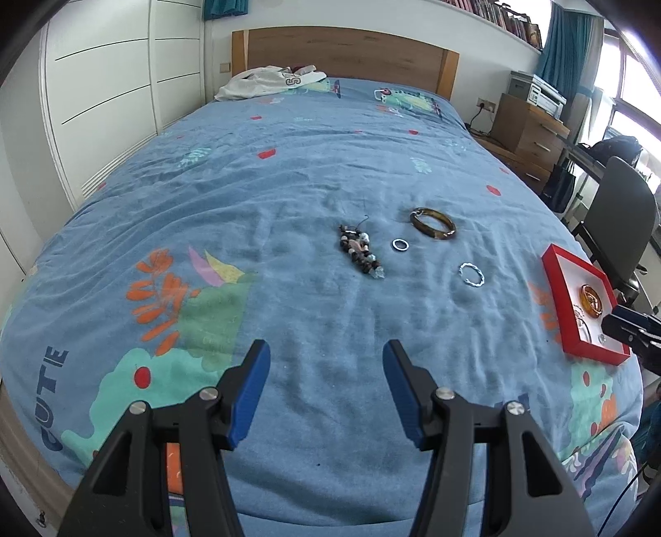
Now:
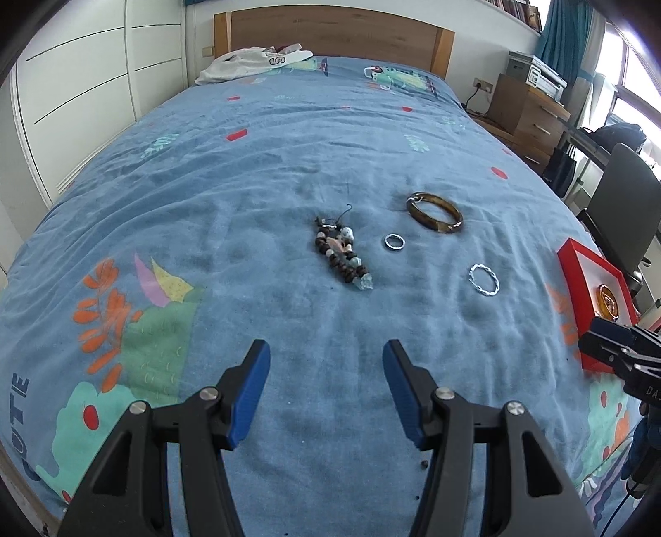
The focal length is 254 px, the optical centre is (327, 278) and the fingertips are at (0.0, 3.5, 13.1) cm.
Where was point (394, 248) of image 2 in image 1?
[400, 249]
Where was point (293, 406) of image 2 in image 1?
[326, 357]
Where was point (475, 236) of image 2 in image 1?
[465, 242]
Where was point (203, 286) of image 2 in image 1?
[254, 271]
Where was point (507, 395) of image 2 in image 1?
[492, 361]
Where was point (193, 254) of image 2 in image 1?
[243, 248]
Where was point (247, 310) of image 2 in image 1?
[290, 289]
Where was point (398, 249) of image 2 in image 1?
[403, 250]
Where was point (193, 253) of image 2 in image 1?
[242, 248]
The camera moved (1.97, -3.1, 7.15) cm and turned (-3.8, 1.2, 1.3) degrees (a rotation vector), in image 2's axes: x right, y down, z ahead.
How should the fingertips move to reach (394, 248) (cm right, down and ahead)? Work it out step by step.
In image 1: (400, 249)
Lens distortion: small
Corrected for the turn = (400, 249) rotated by (3.8, -1.2, -1.3) degrees = (394, 230)
Shift in y = 230 - 248 = -18 px
Pixels from centre = 230 - 278 = -48 px
Depth = (focal length × move down - pixels from centre × move ahead) / shift = (254 × (-3.1) - (-48) × 7.15) / (-18) = (-787.4 - (-343.2)) / (-18) = -444.2 / (-18) = 24.7 cm
Right of the camera ≈ 6.7 cm
Down from the camera ≈ -3.0 cm
From the fingertips = (right, down, depth) - fingertips = (6.7, -3.0, 24.7) - (0.0, 3.5, 13.1) = (6.7, -6.5, 11.6) cm
Between the fingers? no
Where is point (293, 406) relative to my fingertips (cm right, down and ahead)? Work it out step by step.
In image 1: (326, 357)
Lens distortion: too large to triangulate
Estimated depth ≈ 16.0 cm
Right of the camera ≈ -2.3 cm
Down from the camera ≈ 8.9 cm
From the fingertips = (right, down, depth) - fingertips = (-2.3, 8.9, 16.0) - (0.0, 3.5, 13.1) = (-2.3, 5.4, 2.9) cm
Between the fingers? no
